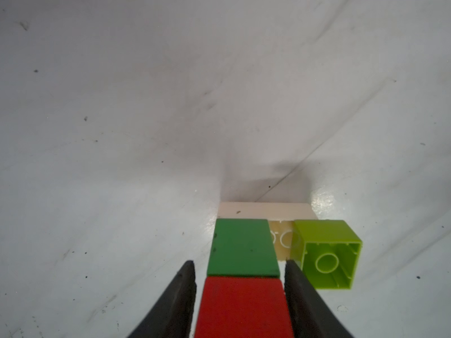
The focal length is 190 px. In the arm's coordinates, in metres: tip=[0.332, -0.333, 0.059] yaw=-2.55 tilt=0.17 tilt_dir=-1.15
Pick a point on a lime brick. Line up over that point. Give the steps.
Lime brick: at (327, 251)
Spot straight below the gripper: (239, 218)
Gap right in the picture ~ 0.044 m
Gap up in the picture ~ 0.006 m, after correcting for the viewing angle (in raw pixels, the point is below the landing spot)
Picture right, in the arm's axes = (cos(yaw), sin(yaw)) = (cos(-2.55), sin(-2.55)) = (-0.830, -0.558)
Picture up, in the arm's axes = (-sin(yaw), cos(yaw)) = (0.558, -0.830)
Move = gap right * picture right + gap up * picture up = 0.044 * (-0.830, -0.558) + 0.006 * (0.558, -0.830) = (-0.033, -0.030) m
Target = tip + move = (0.332, -0.333) + (-0.033, -0.030) = (0.299, -0.363) m
Length of the move = sqrt((-0.033)**2 + (-0.030)**2) = 0.045 m
Lined up to begin with (within 0.02 m)? 0.045 >= 0.02, so no
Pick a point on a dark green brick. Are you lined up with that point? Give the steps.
Dark green brick: at (242, 248)
Spot straight below the gripper: (239, 218)
Gap right in the picture ~ -0.001 m
Gap up in the picture ~ 0.014 m, after correcting for the viewing angle (in raw pixels, the point is below the landing spot)
Picture right, in the arm's axes = (cos(yaw), sin(yaw)) = (cos(-2.55), sin(-2.55)) = (-0.830, -0.558)
Picture up, in the arm's axes = (-sin(yaw), cos(yaw)) = (0.558, -0.830)
Move = gap right * picture right + gap up * picture up = -0.001 * (-0.830, -0.558) + 0.014 * (0.558, -0.830) = (0.009, -0.011) m
Target = tip + move = (0.332, -0.333) + (0.009, -0.011) = (0.341, -0.344) m
Length of the move = sqrt(0.009**2 + (-0.011)**2) = 0.014 m
Lined up (within 0.02 m)? 0.014 < 0.02, so yes
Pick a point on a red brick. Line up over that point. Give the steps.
Red brick: at (242, 307)
Spot straight below the gripper: (239, 218)
Gap right in the picture ~ -0.001 m
Gap up in the picture ~ 0.013 m, after correcting for the viewing angle (in raw pixels, the point is below the landing spot)
Picture right, in the arm's axes = (cos(yaw), sin(yaw)) = (cos(-2.55), sin(-2.55)) = (-0.830, -0.558)
Picture up, in the arm's axes = (-sin(yaw), cos(yaw)) = (0.558, -0.830)
Move = gap right * picture right + gap up * picture up = -0.001 * (-0.830, -0.558) + 0.013 * (0.558, -0.830) = (0.008, -0.010) m
Target = tip + move = (0.332, -0.333) + (0.008, -0.010) = (0.340, -0.343) m
Length of the move = sqrt(0.008**2 + (-0.010)**2) = 0.013 m
Lined up to begin with (within 0.02 m)? 0.013 < 0.02, so yes
